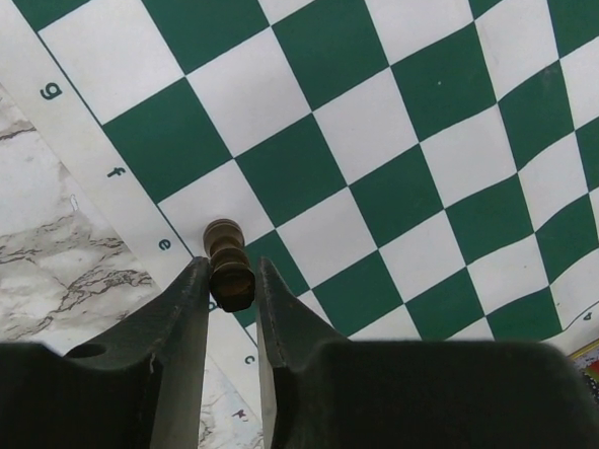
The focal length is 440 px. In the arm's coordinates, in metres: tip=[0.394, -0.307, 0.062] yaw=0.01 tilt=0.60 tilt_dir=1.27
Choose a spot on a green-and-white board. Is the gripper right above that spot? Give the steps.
Green-and-white board: pixel (388, 114)
Going straight down, the gripper lands at: (232, 266)
Offset right in the picture ≈ 0.074 m
Offset up in the picture ≈ 0.046 m
Picture right, in the arm's axes = (cos(yaw), sin(yaw)) = (cos(0.01), sin(0.01)) = (1.000, 0.010)
Picture up, in the arm's axes = (-sin(yaw), cos(yaw)) = (-0.010, 1.000)
Move = offset right × picture right + offset up × picture up = 0.074 × (1.000, 0.010) + 0.046 × (-0.010, 1.000) = (0.074, 0.047) m
New position = tip + move = (0.394, -0.307) + (0.074, 0.047) = (0.468, -0.260) m
Length of the move = √(0.074² + 0.047²) = 0.088 m
Lined up (within 0.02 m)? 0.088 ≥ 0.02, so no
